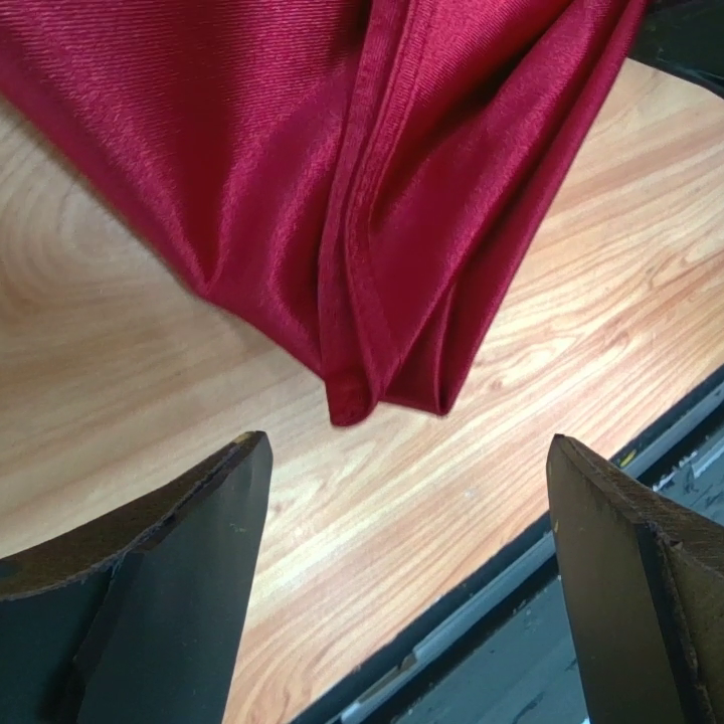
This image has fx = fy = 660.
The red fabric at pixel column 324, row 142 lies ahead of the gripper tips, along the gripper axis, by six centimetres.
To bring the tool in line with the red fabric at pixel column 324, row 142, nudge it left.
